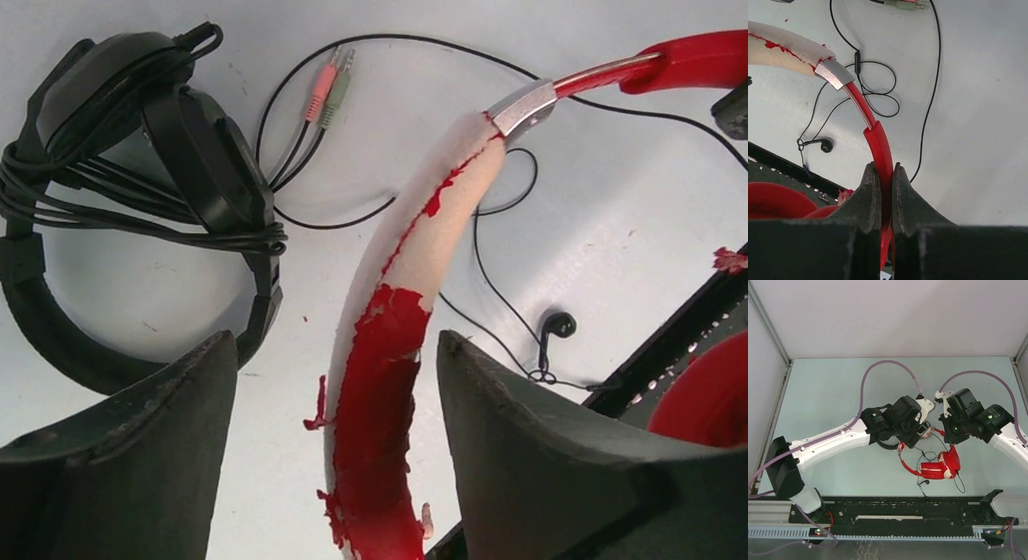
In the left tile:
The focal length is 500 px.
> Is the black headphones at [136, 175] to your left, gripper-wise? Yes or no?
yes
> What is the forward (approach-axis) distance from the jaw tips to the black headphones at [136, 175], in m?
0.153 metres
